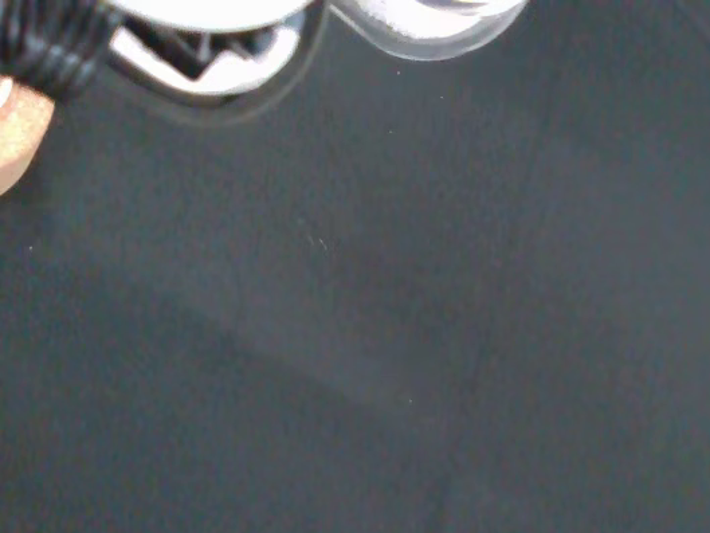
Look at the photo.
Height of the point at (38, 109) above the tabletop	0.035 metres
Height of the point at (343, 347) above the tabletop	0.000 metres
